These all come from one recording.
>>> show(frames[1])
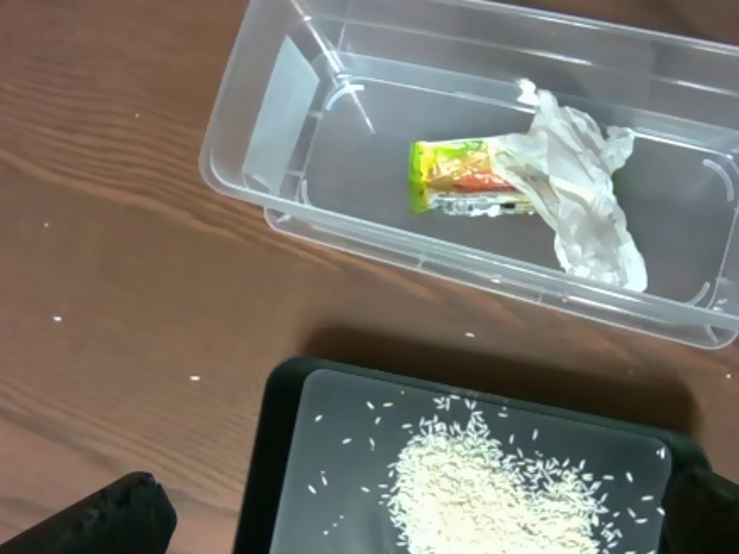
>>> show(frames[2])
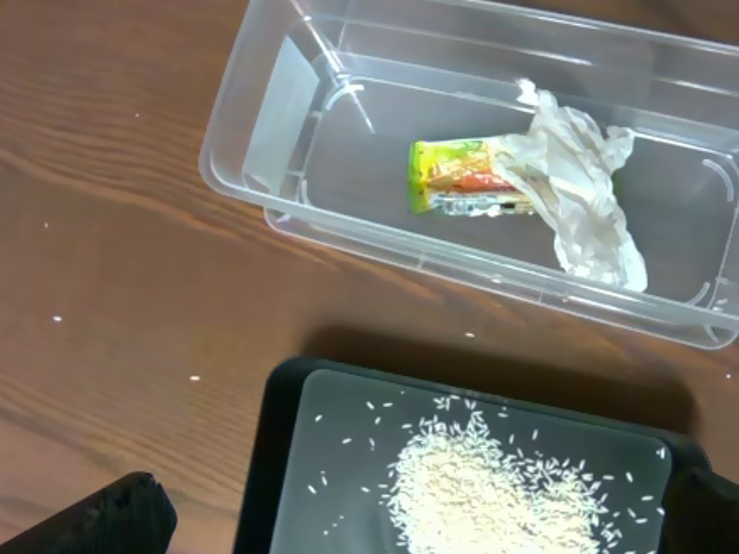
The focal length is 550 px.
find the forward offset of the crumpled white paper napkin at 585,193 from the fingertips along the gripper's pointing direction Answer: 0.241 metres
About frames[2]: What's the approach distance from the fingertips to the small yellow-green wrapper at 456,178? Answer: 0.286 metres
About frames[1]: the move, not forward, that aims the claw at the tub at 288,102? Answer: 0.082 metres left / 0.033 metres up
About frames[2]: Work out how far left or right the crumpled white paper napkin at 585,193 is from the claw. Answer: 0.100 metres right
